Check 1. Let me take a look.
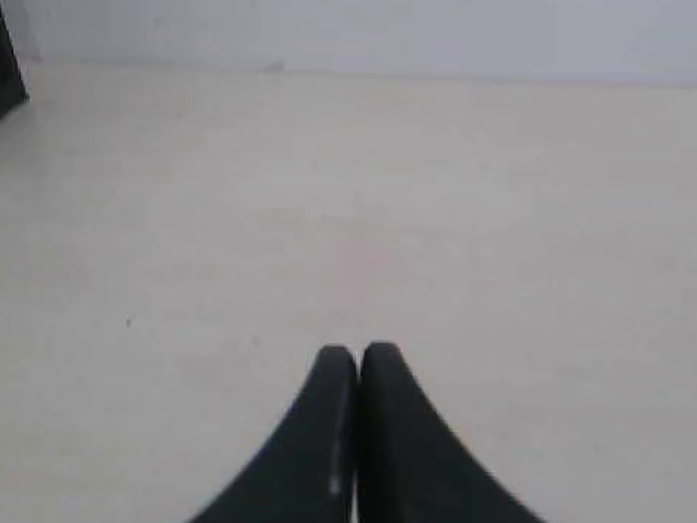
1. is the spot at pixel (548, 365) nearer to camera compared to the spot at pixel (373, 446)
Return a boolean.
False
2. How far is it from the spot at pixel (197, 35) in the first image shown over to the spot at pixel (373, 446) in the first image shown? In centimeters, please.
Roughly 65.4 centimeters.
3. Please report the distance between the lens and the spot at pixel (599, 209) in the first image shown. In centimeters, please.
Roughly 48.6 centimeters.
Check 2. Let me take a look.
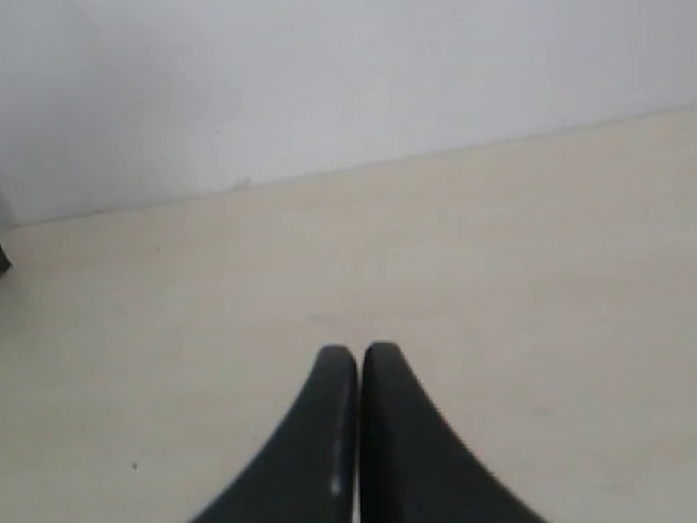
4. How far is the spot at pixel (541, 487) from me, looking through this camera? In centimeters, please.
Roughly 34.2 centimeters.
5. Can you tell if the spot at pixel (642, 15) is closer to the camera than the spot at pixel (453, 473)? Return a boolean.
False
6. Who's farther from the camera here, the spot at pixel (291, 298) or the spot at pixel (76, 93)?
The spot at pixel (76, 93).
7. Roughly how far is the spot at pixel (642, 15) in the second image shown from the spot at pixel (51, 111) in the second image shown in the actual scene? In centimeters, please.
Roughly 53.4 centimeters.
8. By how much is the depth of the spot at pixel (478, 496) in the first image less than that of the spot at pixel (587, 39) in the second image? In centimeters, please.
53.4 centimeters.
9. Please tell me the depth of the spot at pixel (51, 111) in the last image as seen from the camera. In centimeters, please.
Roughly 68.8 centimeters.
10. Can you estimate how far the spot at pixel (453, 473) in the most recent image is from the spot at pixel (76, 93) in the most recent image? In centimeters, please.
Roughly 67.4 centimeters.
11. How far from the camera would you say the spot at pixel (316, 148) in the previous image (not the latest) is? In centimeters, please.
Roughly 57.5 centimeters.
